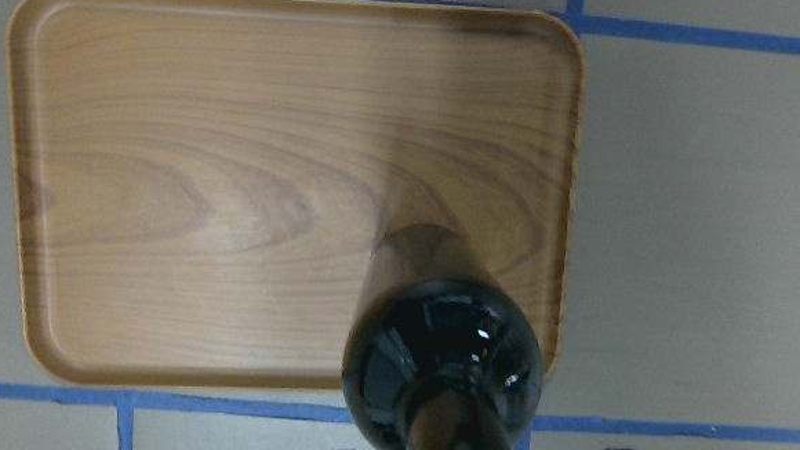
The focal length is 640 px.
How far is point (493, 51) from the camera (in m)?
0.36
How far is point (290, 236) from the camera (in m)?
0.37
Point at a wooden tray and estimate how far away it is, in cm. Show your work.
Location: (221, 148)
Edge pixels: (16, 182), (572, 194)
Size in pixels = √((572 - 16)² + (194 - 182)²) = 556 px
Physical size ≈ 31.4 cm
Depth = focal length · physical size / size in pixels = 640 · 31.4 / 556 = 36.1 cm
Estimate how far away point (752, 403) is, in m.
0.41
